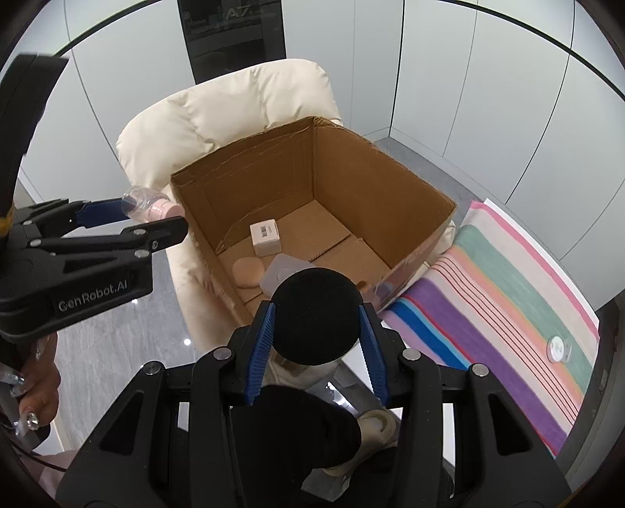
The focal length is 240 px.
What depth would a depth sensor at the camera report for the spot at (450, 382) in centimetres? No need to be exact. Around 6 centimeters
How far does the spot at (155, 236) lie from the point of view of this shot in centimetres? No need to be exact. Around 12 centimeters
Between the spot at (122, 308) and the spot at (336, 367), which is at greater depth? The spot at (122, 308)
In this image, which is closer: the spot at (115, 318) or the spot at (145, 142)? The spot at (145, 142)
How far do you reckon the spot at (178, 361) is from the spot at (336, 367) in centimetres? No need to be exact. Around 68 centimeters
